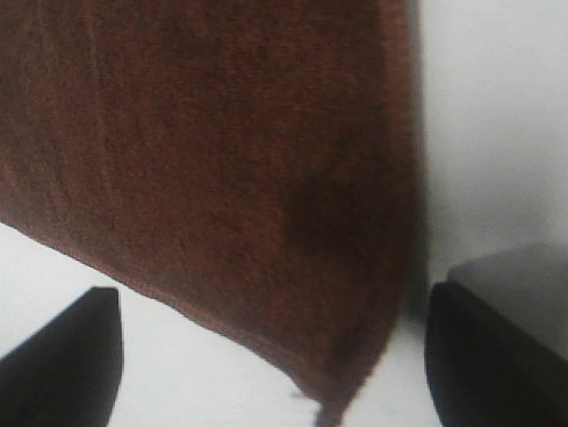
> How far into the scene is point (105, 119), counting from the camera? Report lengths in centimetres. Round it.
Maybe 18 centimetres.
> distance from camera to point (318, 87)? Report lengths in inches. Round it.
Depth: 5 inches.
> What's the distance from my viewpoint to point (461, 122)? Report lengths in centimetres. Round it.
Approximately 11 centimetres.
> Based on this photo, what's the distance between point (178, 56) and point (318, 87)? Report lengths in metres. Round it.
I'd say 0.05 metres.
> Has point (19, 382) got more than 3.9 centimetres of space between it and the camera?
Yes.
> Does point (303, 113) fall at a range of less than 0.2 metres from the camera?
Yes.
